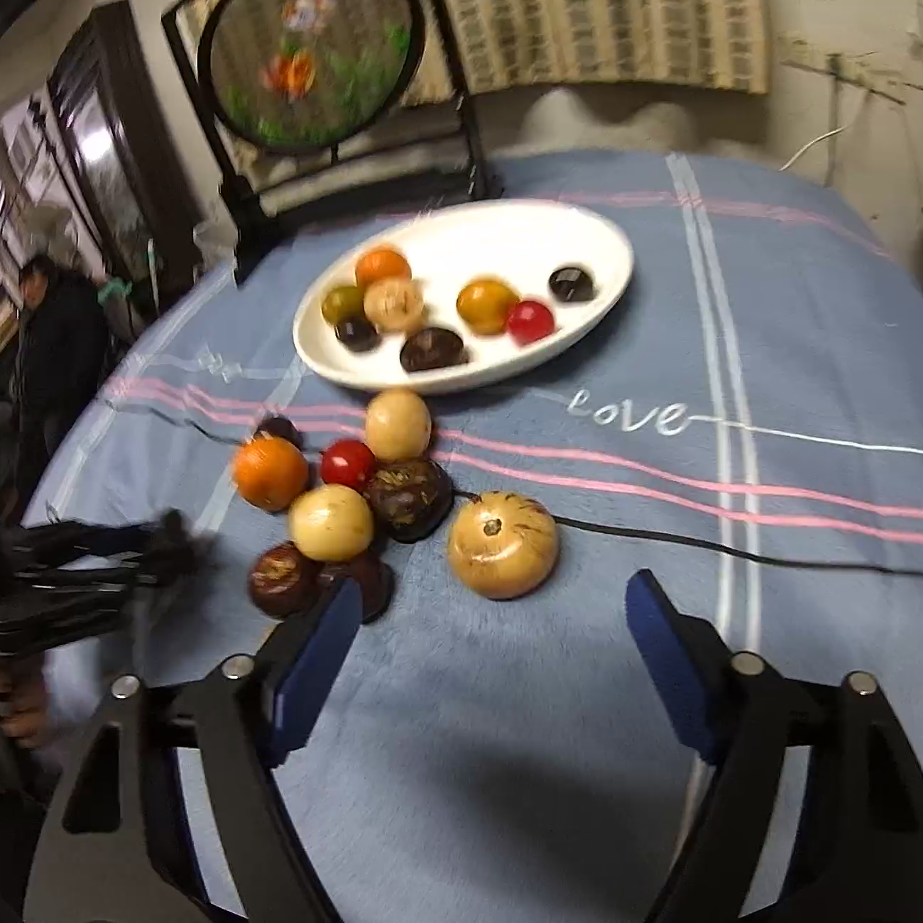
The breadth of the tan spotted fruit at <503, 544> is about 1.8 inches.
Seen from the camera, the tan spotted fruit at <503, 544> lies at a depth of 6.6 inches.
